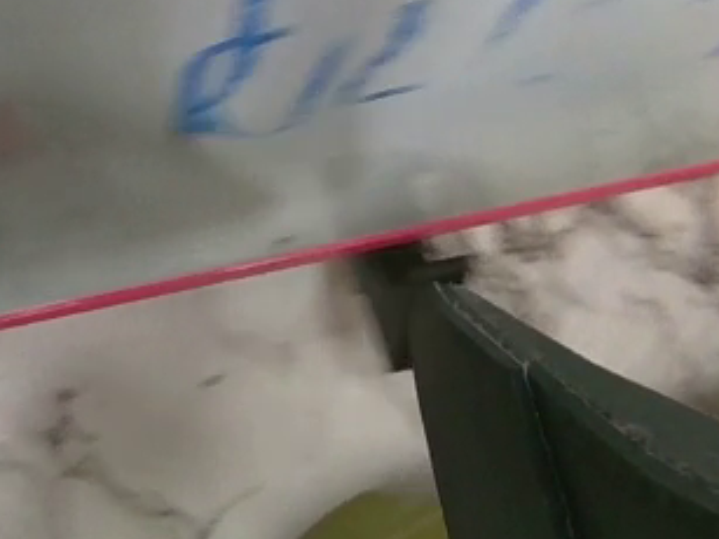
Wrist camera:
1. whats closer to the camera the surface at (605, 305) or the surface at (343, 317)
surface at (343, 317)
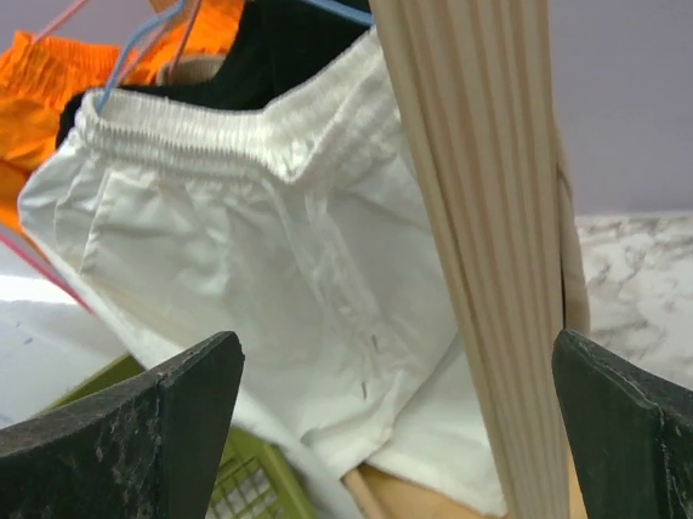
2. whats closer to the camera the surface at (376, 291) or the surface at (590, 197)
surface at (376, 291)
